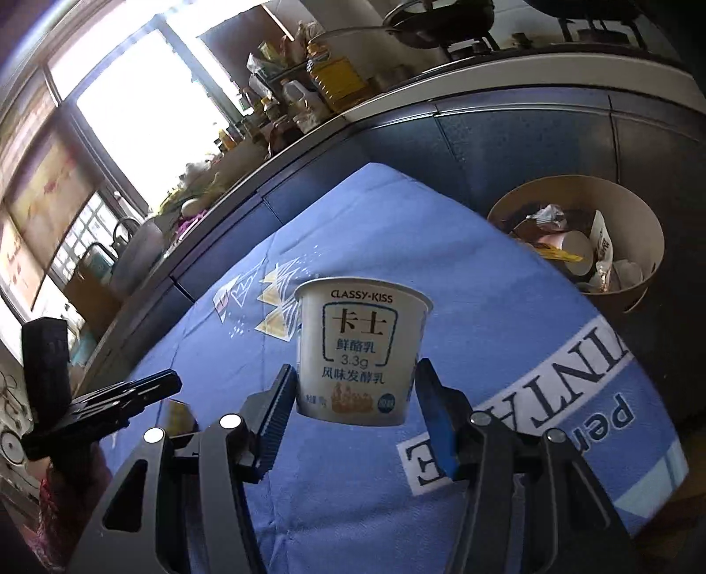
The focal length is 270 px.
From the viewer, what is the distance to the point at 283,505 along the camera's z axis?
0.496ft

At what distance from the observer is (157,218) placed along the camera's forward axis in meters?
0.976

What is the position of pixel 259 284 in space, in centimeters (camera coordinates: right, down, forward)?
(-13.4, -2.3, 36.2)

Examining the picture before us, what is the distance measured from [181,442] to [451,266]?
0.202m

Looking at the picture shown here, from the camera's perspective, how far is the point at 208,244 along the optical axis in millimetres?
715

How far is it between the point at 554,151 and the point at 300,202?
0.696 metres

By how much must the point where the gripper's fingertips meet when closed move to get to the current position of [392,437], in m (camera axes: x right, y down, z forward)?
(0.022, 0.049, 0.023)

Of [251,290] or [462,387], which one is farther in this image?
[251,290]

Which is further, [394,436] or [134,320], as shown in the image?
[134,320]

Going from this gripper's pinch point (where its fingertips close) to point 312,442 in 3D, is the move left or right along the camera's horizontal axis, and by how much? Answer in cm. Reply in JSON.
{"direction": "left", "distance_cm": 3.3}

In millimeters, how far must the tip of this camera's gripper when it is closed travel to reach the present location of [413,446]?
61

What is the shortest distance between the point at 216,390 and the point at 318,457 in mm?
178

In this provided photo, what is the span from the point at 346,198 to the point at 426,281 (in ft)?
0.835

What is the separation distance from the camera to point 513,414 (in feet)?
0.396

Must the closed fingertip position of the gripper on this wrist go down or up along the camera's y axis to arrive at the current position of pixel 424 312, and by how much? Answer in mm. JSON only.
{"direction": "up", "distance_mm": 31}

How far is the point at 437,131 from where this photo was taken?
49.2cm

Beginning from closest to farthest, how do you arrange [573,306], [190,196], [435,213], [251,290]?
1. [573,306]
2. [435,213]
3. [251,290]
4. [190,196]

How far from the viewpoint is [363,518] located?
0.125 meters

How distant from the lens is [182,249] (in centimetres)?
68.3

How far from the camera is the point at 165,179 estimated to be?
3.357 feet

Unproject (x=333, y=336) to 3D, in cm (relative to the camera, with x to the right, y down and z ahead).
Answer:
(-0.9, 1.4, 10.4)

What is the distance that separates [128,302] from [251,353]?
2.393ft

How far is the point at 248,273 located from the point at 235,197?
41.3 cm

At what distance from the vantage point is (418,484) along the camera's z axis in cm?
12.5

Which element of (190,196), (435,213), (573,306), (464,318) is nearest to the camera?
(573,306)

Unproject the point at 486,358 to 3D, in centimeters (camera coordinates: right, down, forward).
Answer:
(7.9, 3.5, 14.8)
